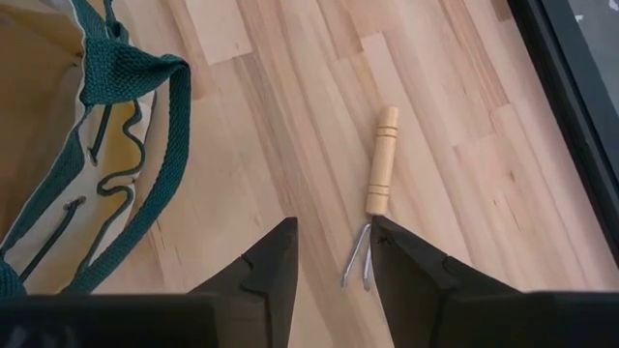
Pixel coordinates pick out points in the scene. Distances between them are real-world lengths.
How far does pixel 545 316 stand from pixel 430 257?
0.115ft

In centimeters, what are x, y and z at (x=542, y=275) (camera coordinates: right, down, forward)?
(21.9, 9.3, 28.8)

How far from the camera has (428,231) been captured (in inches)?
11.07

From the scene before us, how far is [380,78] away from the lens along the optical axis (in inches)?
11.35

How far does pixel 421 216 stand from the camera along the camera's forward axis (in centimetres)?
28.1

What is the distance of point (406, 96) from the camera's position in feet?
0.948

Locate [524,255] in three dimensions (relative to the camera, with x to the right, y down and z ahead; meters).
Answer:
(0.203, 0.075, 0.288)

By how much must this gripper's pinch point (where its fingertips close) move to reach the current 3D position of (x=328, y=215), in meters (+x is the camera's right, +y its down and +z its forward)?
(0.008, 0.016, 0.166)

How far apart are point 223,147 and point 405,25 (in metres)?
0.205

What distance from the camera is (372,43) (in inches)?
11.43

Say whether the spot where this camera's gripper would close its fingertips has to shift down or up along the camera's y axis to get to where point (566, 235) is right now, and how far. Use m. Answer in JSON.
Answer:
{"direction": "down", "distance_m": 0.038}

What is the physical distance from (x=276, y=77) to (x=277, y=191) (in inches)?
4.01

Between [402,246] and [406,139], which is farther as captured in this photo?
[406,139]

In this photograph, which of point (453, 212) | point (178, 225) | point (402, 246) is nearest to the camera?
point (402, 246)

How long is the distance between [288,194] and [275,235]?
18.6 cm

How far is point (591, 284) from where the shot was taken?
29.1 cm

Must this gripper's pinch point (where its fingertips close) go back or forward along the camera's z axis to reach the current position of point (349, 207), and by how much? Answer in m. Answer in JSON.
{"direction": "forward", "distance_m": 0.167}

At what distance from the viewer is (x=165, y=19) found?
27.5 cm

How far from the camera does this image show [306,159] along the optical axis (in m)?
0.276

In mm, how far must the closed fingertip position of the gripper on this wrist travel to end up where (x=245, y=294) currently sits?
57

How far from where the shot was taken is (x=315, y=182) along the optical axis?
0.276 metres

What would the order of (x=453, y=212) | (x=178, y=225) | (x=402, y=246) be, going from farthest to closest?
(x=453, y=212) → (x=178, y=225) → (x=402, y=246)

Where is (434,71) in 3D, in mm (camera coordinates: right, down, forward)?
(121, -99, 294)

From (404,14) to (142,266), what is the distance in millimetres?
325

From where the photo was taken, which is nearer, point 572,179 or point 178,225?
point 178,225

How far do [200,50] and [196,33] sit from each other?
0.017 m
